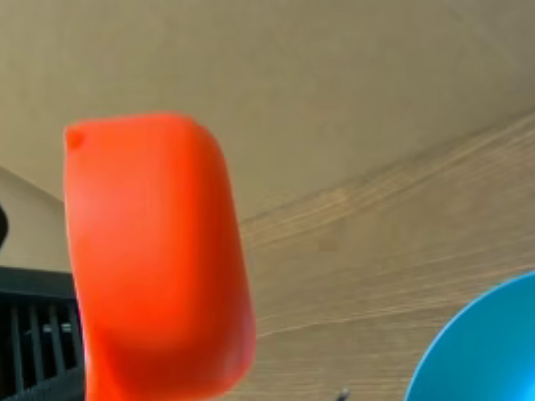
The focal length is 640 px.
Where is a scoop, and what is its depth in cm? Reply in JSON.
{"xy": [150, 217], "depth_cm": 10.4}
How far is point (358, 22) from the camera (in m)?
0.471
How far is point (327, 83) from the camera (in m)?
0.540
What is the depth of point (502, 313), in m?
0.339
